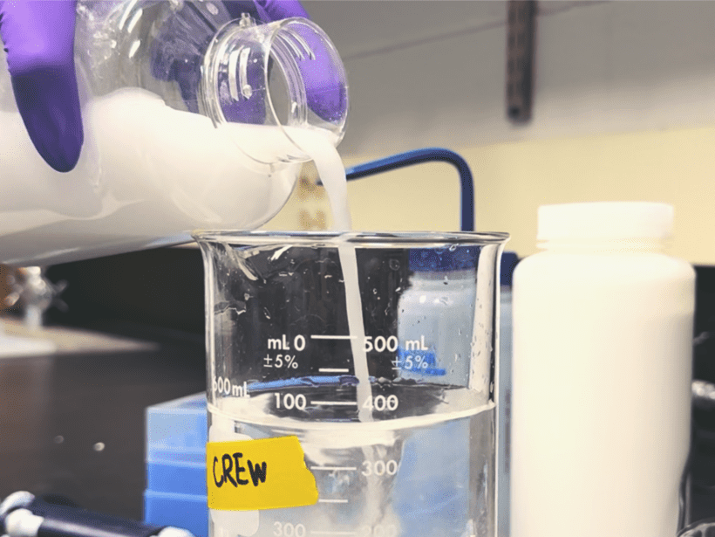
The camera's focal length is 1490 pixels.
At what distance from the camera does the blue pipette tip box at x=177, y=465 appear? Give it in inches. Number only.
26.6
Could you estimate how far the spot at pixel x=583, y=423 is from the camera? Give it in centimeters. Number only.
59.6
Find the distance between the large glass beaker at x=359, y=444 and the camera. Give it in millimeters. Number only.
476
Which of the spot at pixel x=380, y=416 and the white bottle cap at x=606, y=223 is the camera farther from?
white bottle cap at x=606, y=223
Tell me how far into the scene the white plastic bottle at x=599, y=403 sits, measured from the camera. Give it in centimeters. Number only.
59.4
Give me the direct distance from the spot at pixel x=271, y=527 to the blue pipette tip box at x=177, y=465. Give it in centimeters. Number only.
20.1
